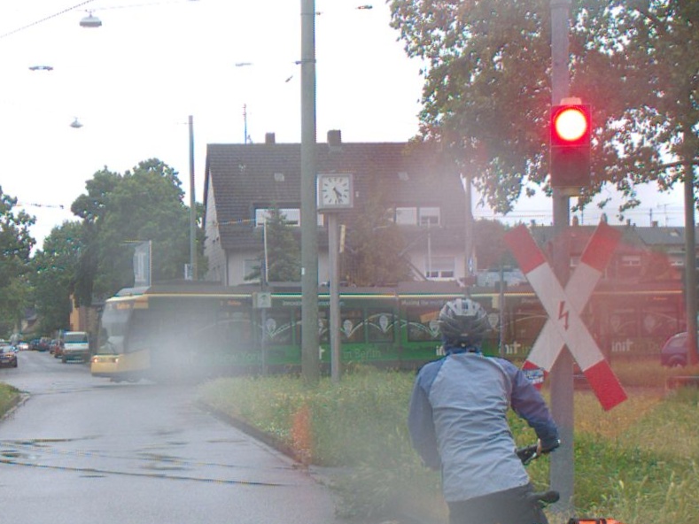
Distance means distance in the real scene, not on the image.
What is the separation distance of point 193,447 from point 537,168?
24043mm

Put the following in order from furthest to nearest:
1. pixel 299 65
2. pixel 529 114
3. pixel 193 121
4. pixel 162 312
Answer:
pixel 193 121 → pixel 162 312 → pixel 529 114 → pixel 299 65

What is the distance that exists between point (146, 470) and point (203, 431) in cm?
739

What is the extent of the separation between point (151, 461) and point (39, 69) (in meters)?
8.68

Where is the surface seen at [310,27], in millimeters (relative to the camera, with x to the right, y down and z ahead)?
(-743, -4107, 26671)

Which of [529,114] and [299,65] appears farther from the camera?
[529,114]

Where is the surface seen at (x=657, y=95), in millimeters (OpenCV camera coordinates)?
(7790, -4031, 38115)

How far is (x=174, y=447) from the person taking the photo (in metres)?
19.5

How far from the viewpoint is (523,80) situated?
3645 cm

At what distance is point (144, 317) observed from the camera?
48.3 metres

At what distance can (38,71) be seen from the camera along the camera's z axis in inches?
934

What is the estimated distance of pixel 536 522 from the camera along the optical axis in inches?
241

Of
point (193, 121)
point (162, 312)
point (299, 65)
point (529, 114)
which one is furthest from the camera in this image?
point (193, 121)

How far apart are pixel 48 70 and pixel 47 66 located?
10 centimetres

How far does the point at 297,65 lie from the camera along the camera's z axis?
26.4 meters

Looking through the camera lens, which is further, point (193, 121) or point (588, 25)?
point (193, 121)

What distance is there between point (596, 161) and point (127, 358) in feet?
57.2

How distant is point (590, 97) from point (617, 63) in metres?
1.52

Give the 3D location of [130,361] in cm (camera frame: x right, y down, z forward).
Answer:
(-737, 319, 4782)

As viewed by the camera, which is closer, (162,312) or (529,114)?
(529,114)

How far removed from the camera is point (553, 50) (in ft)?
115

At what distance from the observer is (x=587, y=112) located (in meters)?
38.5

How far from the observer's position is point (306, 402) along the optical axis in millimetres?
23138
